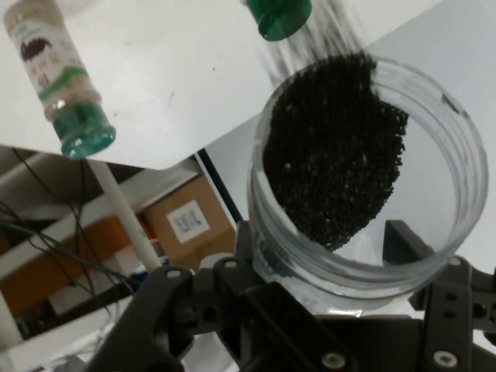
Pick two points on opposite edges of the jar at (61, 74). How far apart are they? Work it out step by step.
Real size ≈ 3.5 cm
Edge pixels: (34, 87), (83, 65)
Size in pixels = sqrt((83 - 34)^2 + (87 - 65)^2) = 54 px
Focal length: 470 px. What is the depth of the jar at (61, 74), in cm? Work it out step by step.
Depth = focal length * real size / size in pixels = 470 * 3.5 / 54 = 30.5 cm
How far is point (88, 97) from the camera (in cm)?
31.1
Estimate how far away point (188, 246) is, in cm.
138.7
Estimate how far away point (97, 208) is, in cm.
128.1
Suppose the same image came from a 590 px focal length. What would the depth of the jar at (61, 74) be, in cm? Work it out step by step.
Depth = focal length * real size / size in pixels = 590 * 3.5 / 54 = 38.2 cm
